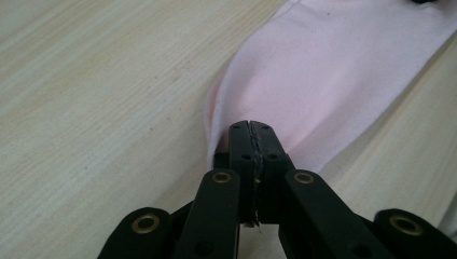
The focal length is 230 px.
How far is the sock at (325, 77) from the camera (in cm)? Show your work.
Physical size ≈ 7.3 cm
Opposite edges: (268, 22), (372, 121)
Size in pixels = √((372 - 268)² + (121 - 22)²) = 144 px
Depth = focal length × physical size / size in pixels = 230 × 7.3 / 144 = 11.7 cm
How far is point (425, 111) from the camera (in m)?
0.132
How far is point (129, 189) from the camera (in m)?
0.106
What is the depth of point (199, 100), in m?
0.122
